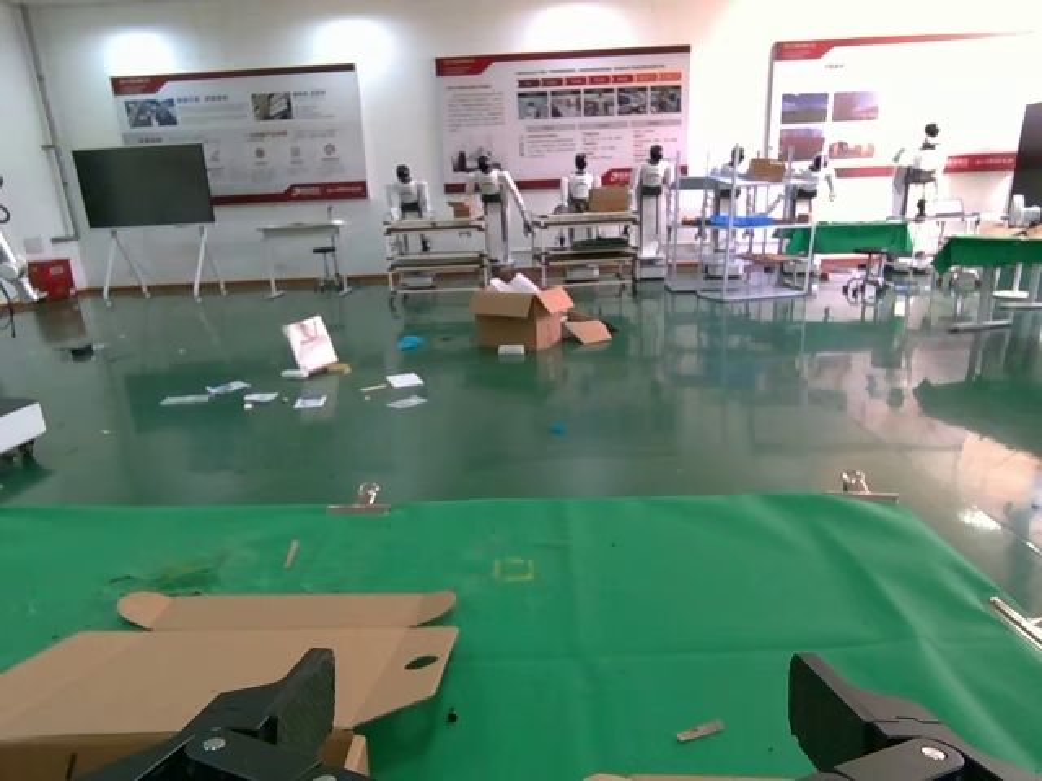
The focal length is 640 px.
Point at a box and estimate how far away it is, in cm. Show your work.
Location: (512, 318)
Edges: (478, 321), (561, 319)
Size in the image = √((561 − 478)² + (321 − 319)²) = 83 px
Actual size ≈ 56.5 cm
Distance = focal length × actual size / size in the image = 640 × 56.5 / 83 = 435.7 cm
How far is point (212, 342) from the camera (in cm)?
495.3
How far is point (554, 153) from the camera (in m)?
6.819
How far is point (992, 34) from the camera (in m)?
6.056
